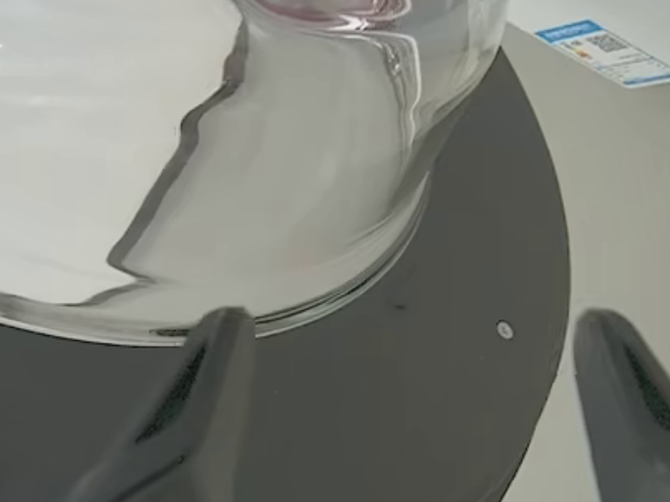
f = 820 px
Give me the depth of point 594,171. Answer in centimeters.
About 73.8 cm

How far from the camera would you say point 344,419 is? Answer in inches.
About 10.5 in

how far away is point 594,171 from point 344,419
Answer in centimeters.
About 54.2 cm

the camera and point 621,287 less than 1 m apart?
Yes

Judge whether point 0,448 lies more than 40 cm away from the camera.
No

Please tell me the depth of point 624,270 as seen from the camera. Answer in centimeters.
About 66.7 cm

